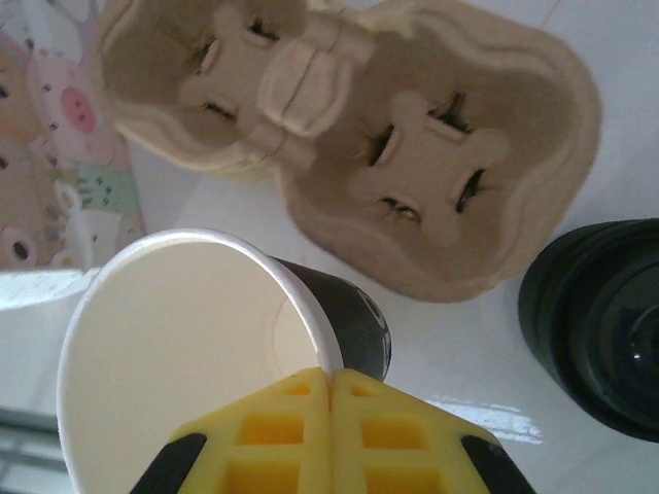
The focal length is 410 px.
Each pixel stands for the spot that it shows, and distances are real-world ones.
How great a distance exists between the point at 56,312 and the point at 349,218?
0.251 meters

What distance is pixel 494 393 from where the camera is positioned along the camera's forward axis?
0.711 feet

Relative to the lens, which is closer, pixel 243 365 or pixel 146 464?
pixel 146 464

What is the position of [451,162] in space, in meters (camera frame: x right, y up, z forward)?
(0.050, 0.034, 0.163)

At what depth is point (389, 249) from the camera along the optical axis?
163 millimetres

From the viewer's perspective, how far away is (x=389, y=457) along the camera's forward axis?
0.192 feet

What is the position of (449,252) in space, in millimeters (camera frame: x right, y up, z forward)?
(49, -2, 164)

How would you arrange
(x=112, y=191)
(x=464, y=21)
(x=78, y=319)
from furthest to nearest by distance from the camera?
(x=112, y=191) > (x=464, y=21) > (x=78, y=319)

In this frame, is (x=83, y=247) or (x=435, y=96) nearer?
(x=435, y=96)

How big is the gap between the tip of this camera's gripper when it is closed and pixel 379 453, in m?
0.035

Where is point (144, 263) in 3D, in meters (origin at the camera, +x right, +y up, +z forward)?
(-0.054, -0.005, 0.120)

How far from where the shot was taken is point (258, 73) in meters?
0.209

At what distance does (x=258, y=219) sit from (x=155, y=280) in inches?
5.03

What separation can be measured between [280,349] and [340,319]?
0.262ft

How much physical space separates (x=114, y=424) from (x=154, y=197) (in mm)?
179

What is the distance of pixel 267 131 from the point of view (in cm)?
16.6

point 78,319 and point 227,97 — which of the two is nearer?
point 78,319

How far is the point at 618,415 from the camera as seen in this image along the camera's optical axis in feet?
0.540

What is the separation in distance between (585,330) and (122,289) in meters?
0.172

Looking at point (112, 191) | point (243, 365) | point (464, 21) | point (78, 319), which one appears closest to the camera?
point (78, 319)

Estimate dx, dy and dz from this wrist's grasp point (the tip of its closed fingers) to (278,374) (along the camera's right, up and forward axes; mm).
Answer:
(-24, -25, 92)

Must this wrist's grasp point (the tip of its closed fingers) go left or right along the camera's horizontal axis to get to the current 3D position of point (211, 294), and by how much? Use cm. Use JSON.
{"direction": "left", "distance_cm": 4.5}

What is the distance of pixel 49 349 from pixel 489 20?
1.119 feet

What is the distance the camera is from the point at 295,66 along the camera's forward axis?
0.165 meters

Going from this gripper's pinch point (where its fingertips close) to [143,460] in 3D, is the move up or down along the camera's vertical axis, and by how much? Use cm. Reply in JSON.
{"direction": "down", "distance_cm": 3.5}

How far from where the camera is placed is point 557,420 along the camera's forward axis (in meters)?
0.209

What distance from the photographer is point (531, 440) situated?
211mm
